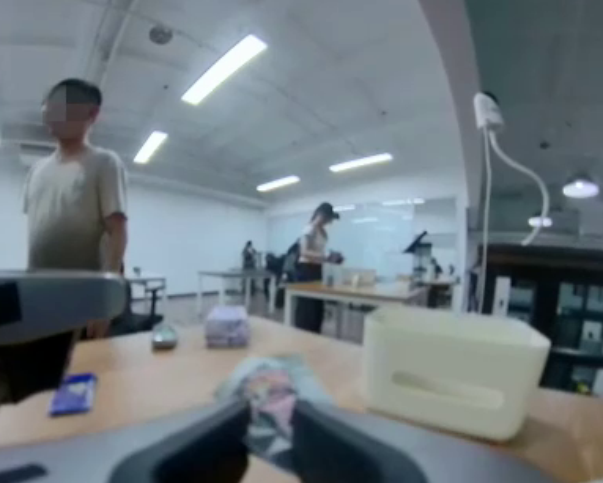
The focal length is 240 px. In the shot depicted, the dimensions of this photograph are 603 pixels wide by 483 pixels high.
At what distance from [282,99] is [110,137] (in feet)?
11.35

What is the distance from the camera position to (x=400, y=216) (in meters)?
5.06

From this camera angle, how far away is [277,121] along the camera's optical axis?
176.70 inches

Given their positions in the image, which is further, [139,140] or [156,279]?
[139,140]

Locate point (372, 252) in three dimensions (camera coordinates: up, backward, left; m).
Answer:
(-0.224, -5.308, -1.600)

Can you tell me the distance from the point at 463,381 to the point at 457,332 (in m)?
0.13

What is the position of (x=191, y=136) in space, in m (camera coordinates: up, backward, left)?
(2.352, -4.674, 2.291)

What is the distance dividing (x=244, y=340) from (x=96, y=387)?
31.3cm

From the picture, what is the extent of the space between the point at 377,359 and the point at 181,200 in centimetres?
609.3

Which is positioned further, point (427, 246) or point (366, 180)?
point (366, 180)

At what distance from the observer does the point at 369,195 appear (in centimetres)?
552.7

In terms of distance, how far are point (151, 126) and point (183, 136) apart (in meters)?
0.71

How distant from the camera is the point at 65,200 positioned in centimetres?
60.6

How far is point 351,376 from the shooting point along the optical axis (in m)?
0.38

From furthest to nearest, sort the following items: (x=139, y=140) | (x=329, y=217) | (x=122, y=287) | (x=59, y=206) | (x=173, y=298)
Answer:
(x=173, y=298) > (x=139, y=140) > (x=329, y=217) > (x=59, y=206) > (x=122, y=287)

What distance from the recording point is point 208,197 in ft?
19.72

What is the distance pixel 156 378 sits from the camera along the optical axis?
309mm

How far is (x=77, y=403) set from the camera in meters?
0.18

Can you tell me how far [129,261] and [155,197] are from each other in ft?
5.31

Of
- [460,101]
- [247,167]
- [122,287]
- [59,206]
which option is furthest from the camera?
[247,167]

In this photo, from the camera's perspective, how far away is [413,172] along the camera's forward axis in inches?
199.72

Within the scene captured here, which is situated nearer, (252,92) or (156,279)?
(156,279)

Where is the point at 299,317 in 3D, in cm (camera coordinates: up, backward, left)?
(-72.6, -219.7, 0.6)
